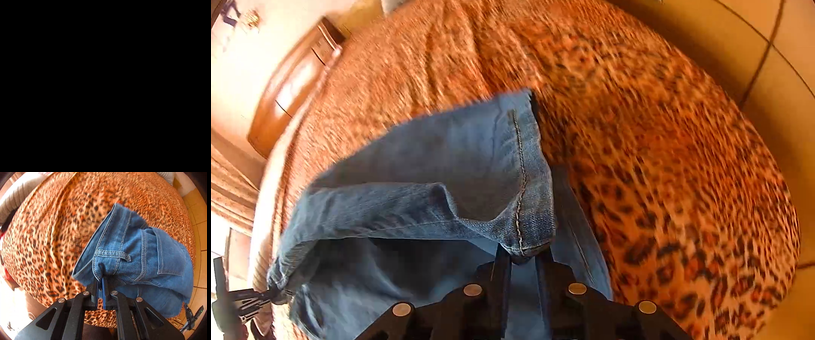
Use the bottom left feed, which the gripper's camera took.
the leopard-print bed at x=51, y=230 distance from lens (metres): 0.167
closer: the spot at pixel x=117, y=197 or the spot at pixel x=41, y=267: spot at pixel x=41, y=267
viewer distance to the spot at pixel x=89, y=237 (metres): 0.180
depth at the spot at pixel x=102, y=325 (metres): 0.182
